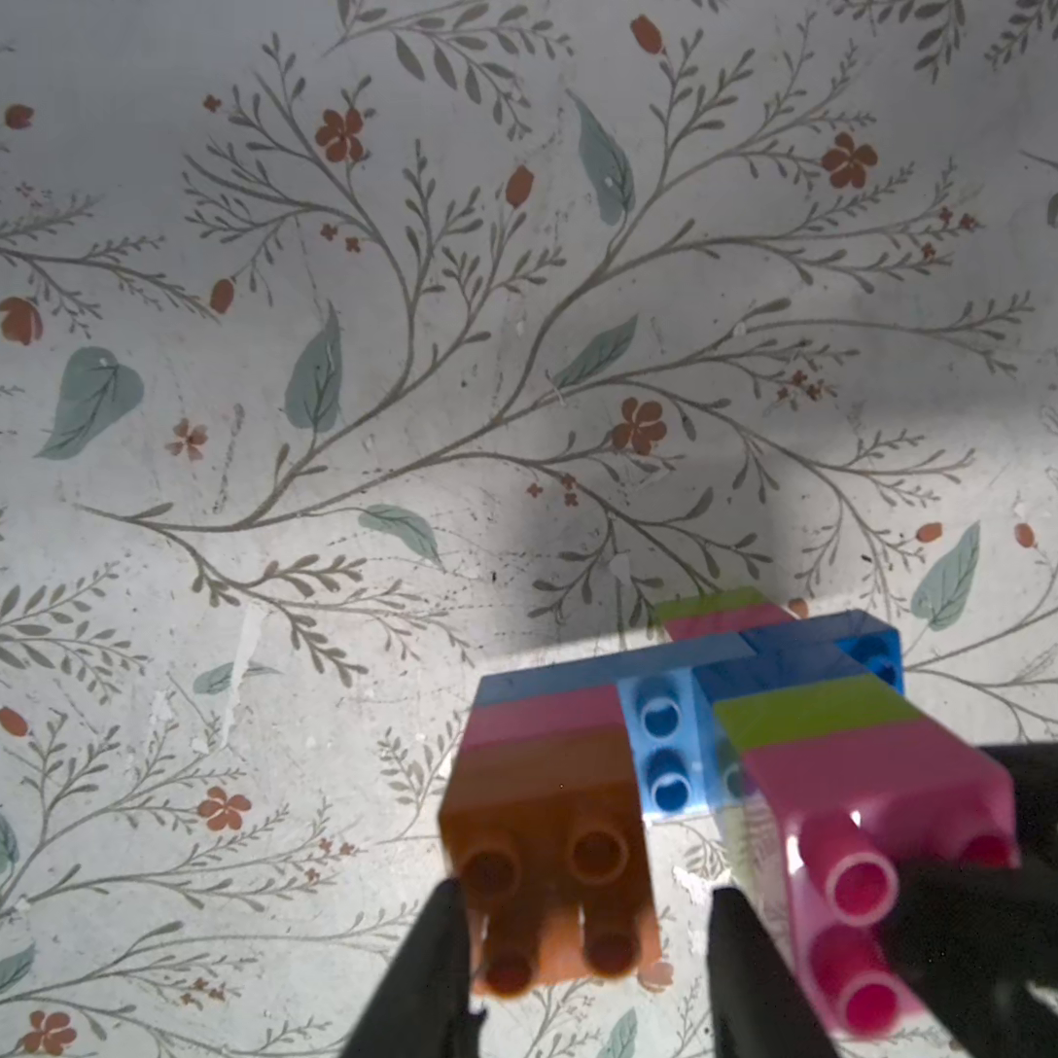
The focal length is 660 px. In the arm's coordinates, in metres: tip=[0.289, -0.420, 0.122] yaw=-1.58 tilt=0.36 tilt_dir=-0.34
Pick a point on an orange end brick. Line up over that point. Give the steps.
Orange end brick: at (553, 805)
Spot straight below the gripper: (605, 902)
Gap right in the image ~ -0.008 m
Gap up in the image ~ 0.013 m
Image right, in the arm's axes = (cos(yaw), sin(yaw)) = (cos(-1.58), sin(-1.58)) = (-0.009, -1.000)
Image up, in the arm's axes = (-sin(yaw), cos(yaw)) = (1.000, -0.009)
Move = gap right * image right + gap up * image up = -0.008 * (-0.009, -1.000) + 0.013 * (1.000, -0.009) = (0.013, 0.008) m
New position = tip + move = (0.289, -0.420) + (0.013, 0.008) = (0.302, -0.412) m
Distance to move = sqrt(0.013**2 + 0.008**2) = 0.015 m
Lined up already (within 0.02 m)? 0.015 < 0.02, so yes
